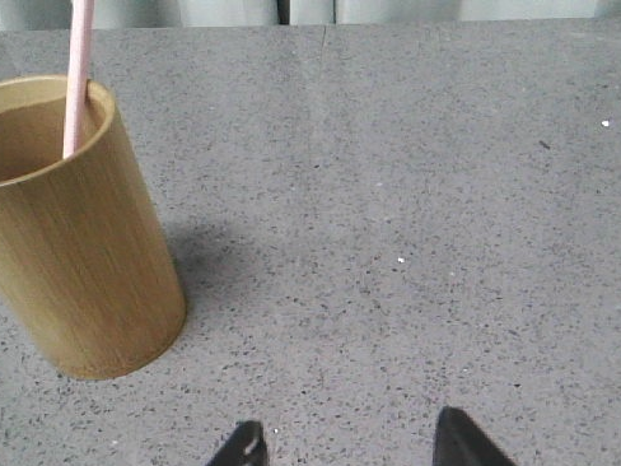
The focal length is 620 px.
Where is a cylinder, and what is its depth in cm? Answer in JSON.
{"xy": [60, 229], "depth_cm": 25.0}
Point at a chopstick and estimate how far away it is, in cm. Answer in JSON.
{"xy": [78, 70], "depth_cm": 27.2}
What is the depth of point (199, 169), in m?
0.443
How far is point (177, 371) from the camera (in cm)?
32.8
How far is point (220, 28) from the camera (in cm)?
58.3
